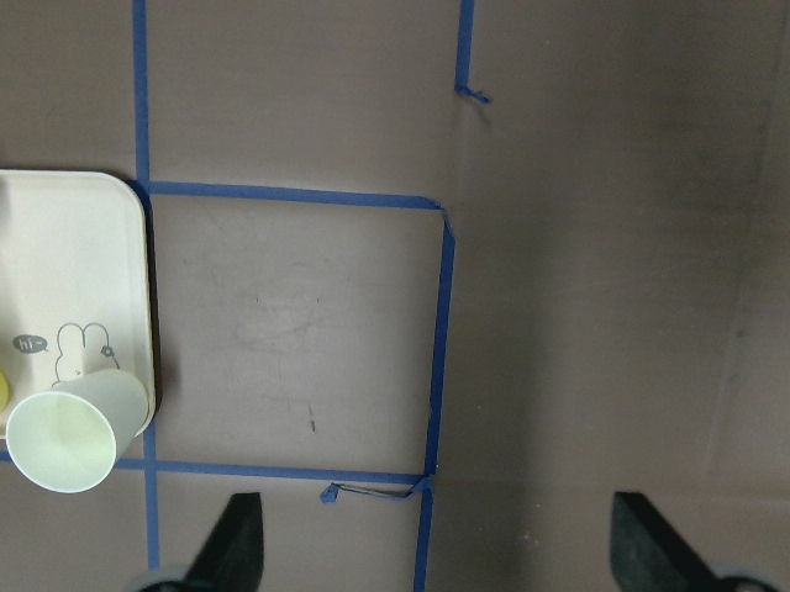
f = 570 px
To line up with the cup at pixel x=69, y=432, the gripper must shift left.
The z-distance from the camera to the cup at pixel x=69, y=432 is 45 cm.
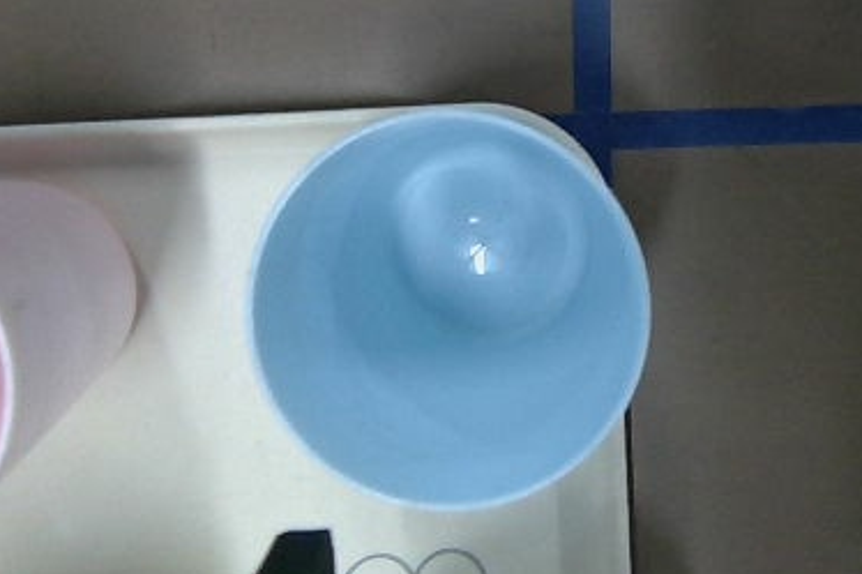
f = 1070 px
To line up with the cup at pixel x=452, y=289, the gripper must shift left.
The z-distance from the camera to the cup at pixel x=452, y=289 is 28 cm.
